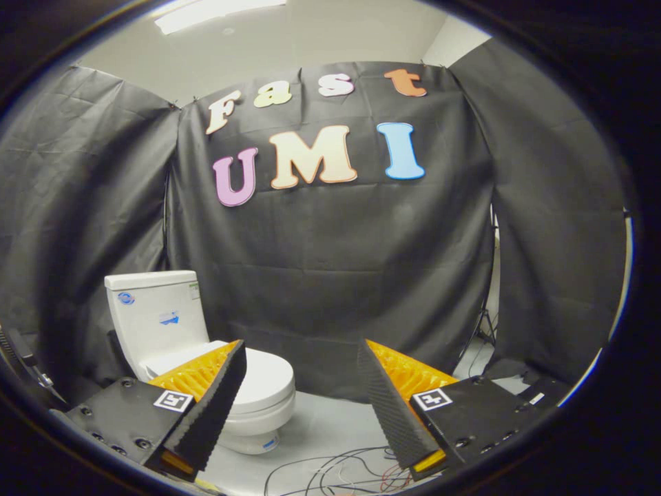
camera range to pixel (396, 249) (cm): 79.7
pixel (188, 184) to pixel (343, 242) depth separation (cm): 14.9
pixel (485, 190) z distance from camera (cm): 71.8
